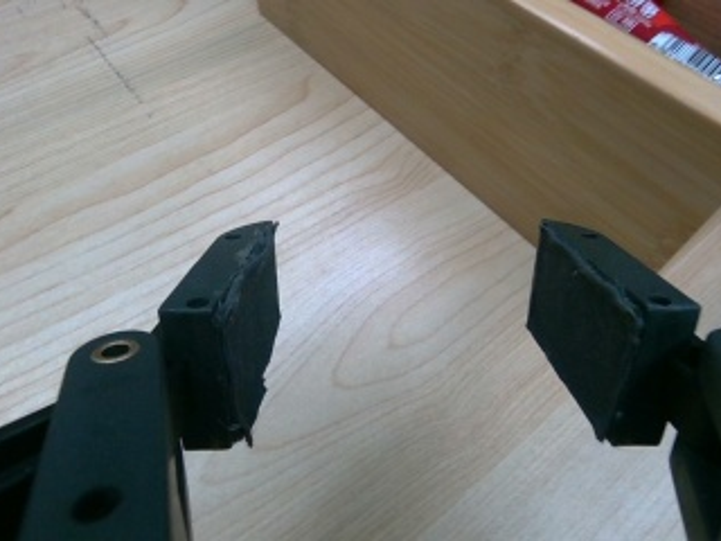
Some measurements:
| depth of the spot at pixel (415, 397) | 5.8 in |
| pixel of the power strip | Not in the image |
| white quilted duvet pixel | No white quilted duvet in this image |
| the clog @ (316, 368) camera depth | No clog in this image |
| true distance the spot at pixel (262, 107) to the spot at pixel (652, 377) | 7.5 in |
